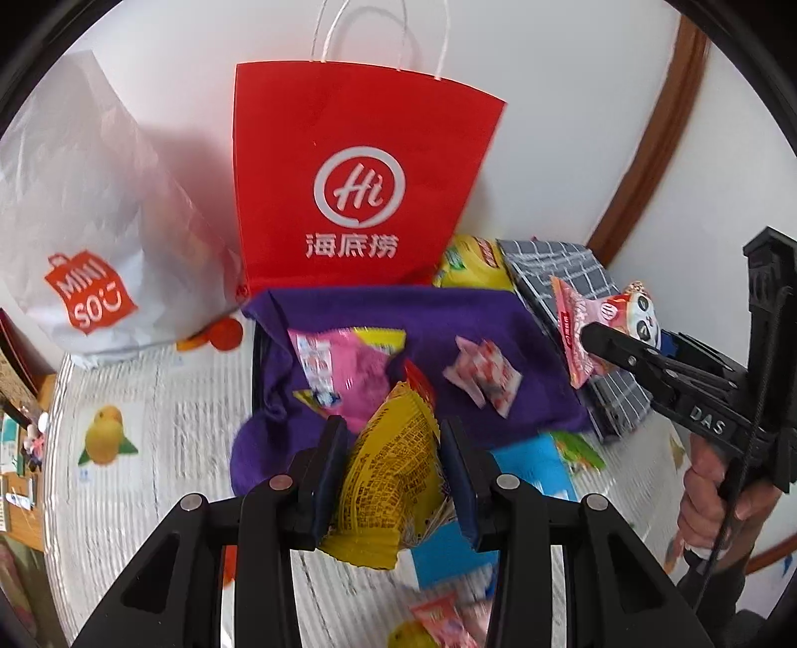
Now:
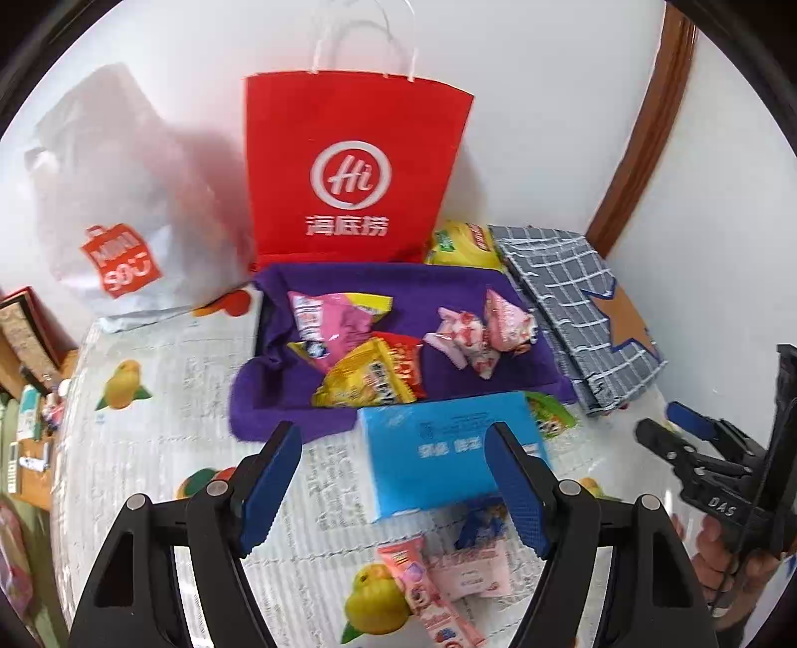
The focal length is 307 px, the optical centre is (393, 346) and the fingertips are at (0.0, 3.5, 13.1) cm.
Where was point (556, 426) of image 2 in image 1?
[583, 466]
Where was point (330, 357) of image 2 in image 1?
[345, 408]
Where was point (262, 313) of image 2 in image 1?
[256, 347]
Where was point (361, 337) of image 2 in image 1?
[378, 382]
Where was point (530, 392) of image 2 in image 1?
[555, 432]
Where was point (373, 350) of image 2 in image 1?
[405, 400]
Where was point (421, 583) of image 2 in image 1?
[460, 639]
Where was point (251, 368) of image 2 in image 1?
[253, 425]
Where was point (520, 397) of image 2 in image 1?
[549, 440]
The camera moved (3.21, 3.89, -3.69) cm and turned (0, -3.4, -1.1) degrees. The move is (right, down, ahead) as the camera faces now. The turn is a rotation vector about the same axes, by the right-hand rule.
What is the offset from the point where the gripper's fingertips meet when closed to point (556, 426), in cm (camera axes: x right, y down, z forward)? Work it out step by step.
Match in image 1: (583, 466)
Lens distortion: too large to triangulate
Depth ≈ 25.2 cm
Right of the camera ≈ 15.3 cm
Down from the camera ≈ 7.5 cm
From the fingertips = (right, down, depth) − fingertips = (15.3, 7.5, 25.2) − (0.0, 3.5, 13.1) = (15.3, 4.0, 12.1) cm
Between the fingers? no
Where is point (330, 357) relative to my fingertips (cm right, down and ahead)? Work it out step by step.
Match in image 1: (345, 408)
Lens distortion: small
With the camera's turn undone = (345, 408) rotated by (0, 3.4, 1.1) degrees = (362, 407)
Parallax in y = 407 − 357 = 50 px
Pixels from centre = 407 − 346 = 61 px
Depth = (focal length × move down − pixels from centre × move ahead) ÷ parallax = (307 × 3.89 − 61 × (-3.69)) ÷ 50 = (1194.23 − (-225.09)) ÷ 50 = 1419.32 ÷ 50 = 28.4 cm
Right of the camera = (x − centre x) × depth ÷ focal length = (330 − 393) × 28.4 ÷ 307 = -5.8 cm
Down from the camera = (y − centre y) × depth ÷ focal length = (357 − 346) × 28.4 ÷ 307 = 1.0 cm
From the fingertips = (right, down, depth) − fingertips = (-5.8, 1.0, 28.4) − (0.0, 3.5, 13.1) = (-5.8, -2.5, 15.3) cm
Between the fingers? no
